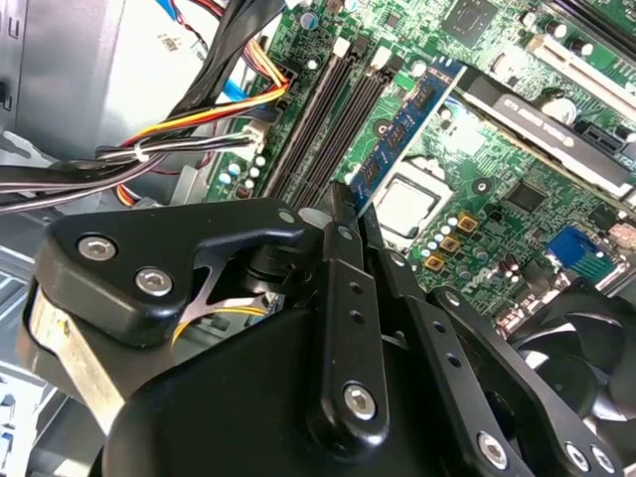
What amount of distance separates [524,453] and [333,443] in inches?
2.13

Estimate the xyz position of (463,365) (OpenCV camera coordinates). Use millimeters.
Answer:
(32, 29, 86)

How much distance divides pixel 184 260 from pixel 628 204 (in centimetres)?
19.4

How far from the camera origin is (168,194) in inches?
11.21

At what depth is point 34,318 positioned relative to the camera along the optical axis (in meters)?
0.08

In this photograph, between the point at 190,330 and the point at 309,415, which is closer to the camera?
the point at 309,415

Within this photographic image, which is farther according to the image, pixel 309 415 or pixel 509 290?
pixel 509 290

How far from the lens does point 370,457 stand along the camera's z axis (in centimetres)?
6.4

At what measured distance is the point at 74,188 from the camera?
19.2cm

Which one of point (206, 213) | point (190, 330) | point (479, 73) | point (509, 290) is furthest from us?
point (190, 330)

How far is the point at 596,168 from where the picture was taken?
0.17 m

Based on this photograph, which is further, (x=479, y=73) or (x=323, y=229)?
(x=479, y=73)

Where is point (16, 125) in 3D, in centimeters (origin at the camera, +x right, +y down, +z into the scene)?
(-21.2, -7.7, 27.4)

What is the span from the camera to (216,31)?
0.17 metres

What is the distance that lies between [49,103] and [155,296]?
0.27 m

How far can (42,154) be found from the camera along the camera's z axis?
0.22 m

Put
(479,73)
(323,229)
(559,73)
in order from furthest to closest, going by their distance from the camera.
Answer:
(559,73)
(479,73)
(323,229)

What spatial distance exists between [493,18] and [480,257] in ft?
0.48

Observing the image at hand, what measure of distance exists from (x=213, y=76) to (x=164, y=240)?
12.1 centimetres

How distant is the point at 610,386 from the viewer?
189 millimetres

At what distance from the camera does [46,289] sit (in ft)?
0.24

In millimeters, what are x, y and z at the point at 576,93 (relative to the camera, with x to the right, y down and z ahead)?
(145, -79, 217)
